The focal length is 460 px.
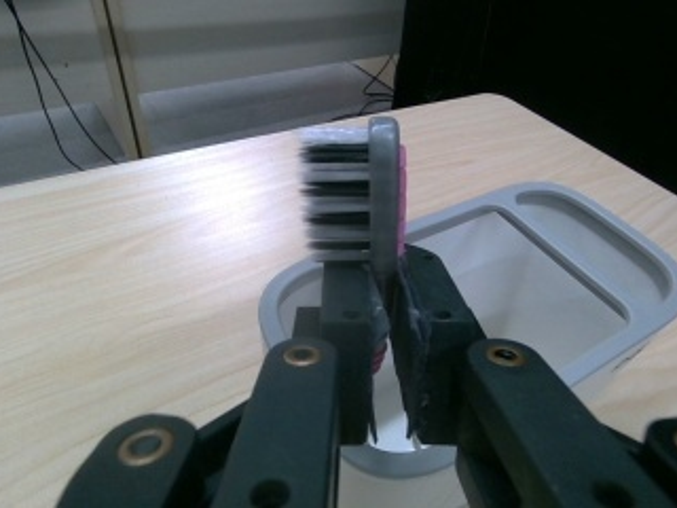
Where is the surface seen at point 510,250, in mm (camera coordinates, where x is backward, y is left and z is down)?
(-205, -77, -1)

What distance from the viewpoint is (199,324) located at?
0.880ft

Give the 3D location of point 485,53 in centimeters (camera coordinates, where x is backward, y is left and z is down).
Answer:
(-131.6, -42.2, -57.4)

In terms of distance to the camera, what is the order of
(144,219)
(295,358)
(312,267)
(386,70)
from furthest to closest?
(386,70) > (144,219) > (312,267) > (295,358)

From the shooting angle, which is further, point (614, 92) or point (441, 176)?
point (614, 92)

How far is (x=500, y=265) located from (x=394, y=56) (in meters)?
1.89

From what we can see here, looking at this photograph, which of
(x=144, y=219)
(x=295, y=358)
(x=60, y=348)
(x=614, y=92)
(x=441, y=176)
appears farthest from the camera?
(x=614, y=92)

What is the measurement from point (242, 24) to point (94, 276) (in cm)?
134.3

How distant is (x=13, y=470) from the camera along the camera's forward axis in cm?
20.1

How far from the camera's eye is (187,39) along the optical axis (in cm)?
134.6

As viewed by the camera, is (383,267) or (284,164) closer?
(383,267)

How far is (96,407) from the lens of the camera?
8.88 inches

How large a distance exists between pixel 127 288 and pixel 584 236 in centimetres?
25.2

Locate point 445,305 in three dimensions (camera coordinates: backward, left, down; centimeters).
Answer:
(-8.1, -1.9, 0.9)

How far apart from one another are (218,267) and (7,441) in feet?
0.47

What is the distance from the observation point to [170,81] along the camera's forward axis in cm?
140.3

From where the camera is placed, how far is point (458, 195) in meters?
0.39

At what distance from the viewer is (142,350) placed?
252mm

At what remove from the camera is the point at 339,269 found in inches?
3.73

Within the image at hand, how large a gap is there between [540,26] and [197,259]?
46.35 inches

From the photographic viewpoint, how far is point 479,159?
43.9 cm

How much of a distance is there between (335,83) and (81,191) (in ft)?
6.09

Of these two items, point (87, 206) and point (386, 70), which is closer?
point (87, 206)
